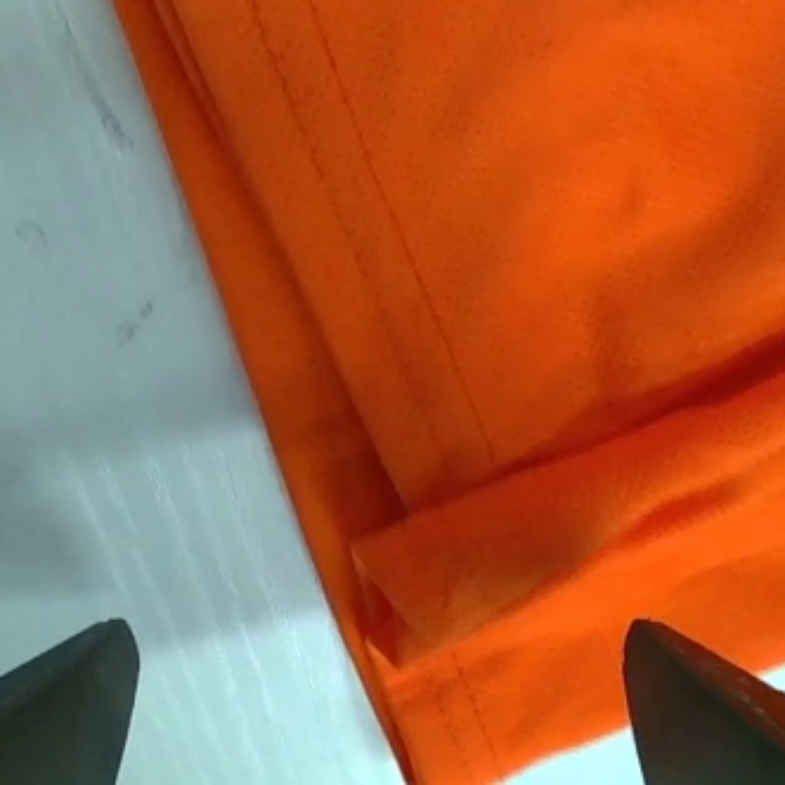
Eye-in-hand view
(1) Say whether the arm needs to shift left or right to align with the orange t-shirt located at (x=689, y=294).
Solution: right
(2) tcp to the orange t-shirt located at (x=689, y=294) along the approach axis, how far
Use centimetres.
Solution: 4.1
